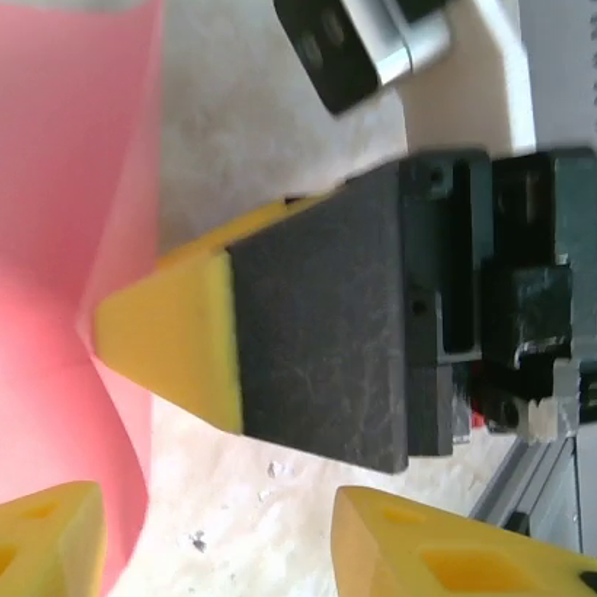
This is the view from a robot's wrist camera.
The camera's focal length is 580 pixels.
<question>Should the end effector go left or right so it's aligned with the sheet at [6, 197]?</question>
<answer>Left.</answer>
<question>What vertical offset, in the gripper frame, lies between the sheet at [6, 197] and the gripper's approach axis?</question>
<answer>Up: 31 millimeters.</answer>
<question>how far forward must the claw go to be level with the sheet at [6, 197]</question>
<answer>~77 millimeters.</answer>
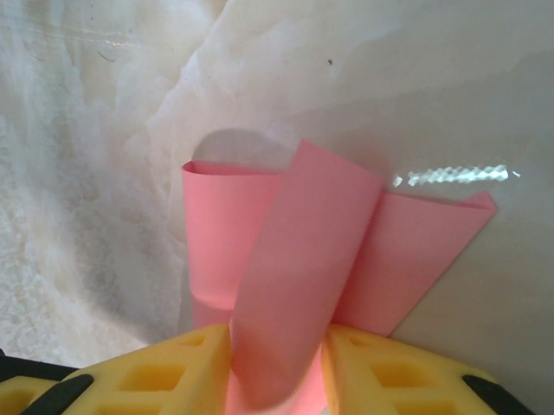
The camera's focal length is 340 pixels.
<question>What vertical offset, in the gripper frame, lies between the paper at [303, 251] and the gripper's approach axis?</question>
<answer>Up: 30 millimeters.</answer>
